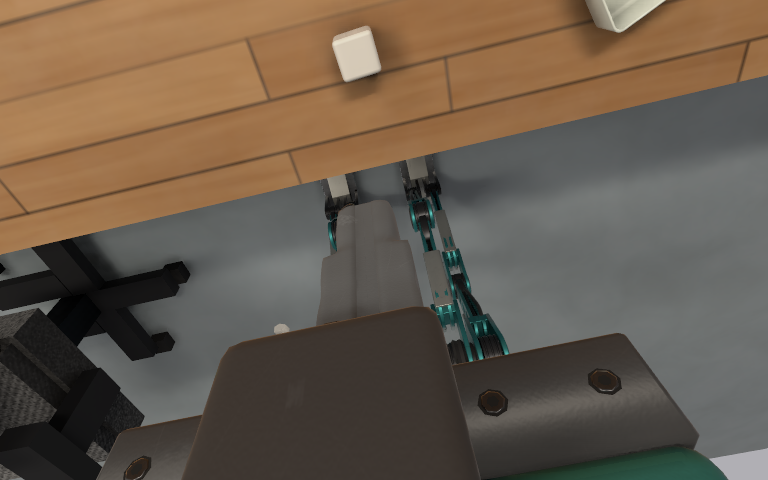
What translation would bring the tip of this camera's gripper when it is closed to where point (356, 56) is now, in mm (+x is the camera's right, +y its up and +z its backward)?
(-25, 197, -284)

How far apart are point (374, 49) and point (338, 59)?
4.1 cm

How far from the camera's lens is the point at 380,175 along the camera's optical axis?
1426mm

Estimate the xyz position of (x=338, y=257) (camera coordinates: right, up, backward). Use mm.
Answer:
(-14, -5, -124)

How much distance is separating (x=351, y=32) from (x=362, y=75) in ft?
0.155

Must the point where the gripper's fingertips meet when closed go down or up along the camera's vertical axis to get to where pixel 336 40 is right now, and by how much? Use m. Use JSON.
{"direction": "up", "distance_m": 0.211}

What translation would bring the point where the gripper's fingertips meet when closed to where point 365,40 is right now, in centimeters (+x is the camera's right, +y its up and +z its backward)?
(-1.5, 21.1, -27.6)

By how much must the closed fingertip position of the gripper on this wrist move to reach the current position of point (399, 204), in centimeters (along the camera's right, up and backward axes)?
(6.2, 12.8, -133.8)

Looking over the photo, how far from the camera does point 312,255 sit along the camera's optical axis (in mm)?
1598

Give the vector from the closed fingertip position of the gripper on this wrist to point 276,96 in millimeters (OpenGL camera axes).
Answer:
(-128, 175, -345)

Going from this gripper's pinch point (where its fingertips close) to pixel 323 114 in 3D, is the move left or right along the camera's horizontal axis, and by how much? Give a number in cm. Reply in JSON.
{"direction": "left", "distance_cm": 7.3}

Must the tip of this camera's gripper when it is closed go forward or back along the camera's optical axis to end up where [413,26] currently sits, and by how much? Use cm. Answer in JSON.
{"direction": "forward", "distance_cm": 31.2}

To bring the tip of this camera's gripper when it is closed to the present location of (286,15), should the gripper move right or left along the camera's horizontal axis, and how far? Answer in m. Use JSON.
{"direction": "left", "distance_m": 0.104}

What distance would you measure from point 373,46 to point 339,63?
4.1cm

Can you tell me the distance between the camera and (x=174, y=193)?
0.566 m

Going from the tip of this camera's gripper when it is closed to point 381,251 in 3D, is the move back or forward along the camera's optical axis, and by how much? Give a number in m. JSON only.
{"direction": "back", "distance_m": 0.037}

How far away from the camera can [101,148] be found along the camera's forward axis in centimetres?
52.3

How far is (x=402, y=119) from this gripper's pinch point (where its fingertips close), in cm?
40.4

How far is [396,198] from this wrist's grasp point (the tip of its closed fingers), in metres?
1.333

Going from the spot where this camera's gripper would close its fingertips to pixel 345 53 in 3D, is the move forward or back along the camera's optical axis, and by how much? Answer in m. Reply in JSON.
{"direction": "forward", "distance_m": 0.282}
